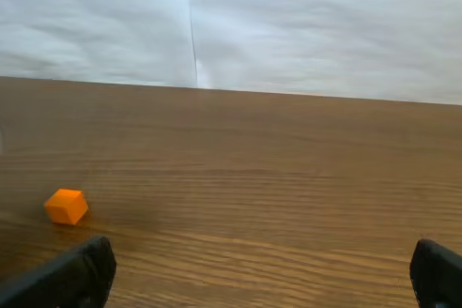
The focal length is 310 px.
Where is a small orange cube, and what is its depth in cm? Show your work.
Position in the image: (66, 205)
Opposite edges: (52, 220), (81, 192)
Size in pixels = √((81 − 52)² + (220 − 192)²) = 40 px
Actual size ≈ 4.2 cm
Distance from the camera = focal length × actual size ÷ size in pixels = 310 × 4.2 ÷ 40 = 32.5 cm
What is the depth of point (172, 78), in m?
0.645
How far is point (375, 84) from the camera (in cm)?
58.7
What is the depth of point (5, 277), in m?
0.274
